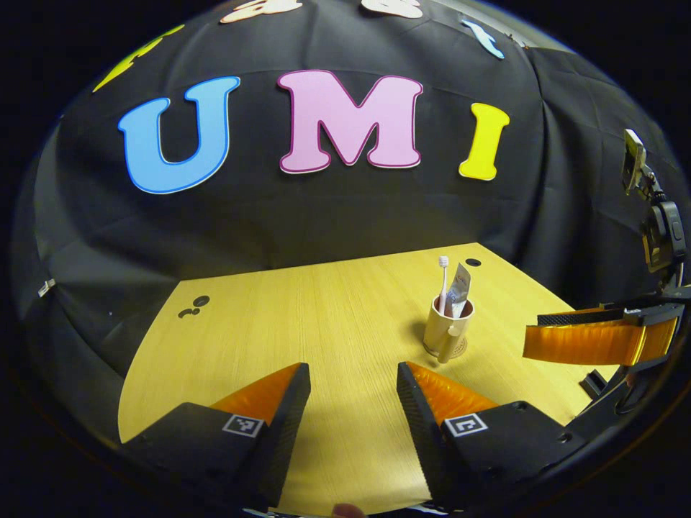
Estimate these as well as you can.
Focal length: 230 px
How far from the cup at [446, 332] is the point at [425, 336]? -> 3.7in
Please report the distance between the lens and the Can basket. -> No Can basket in view, so I can't say.
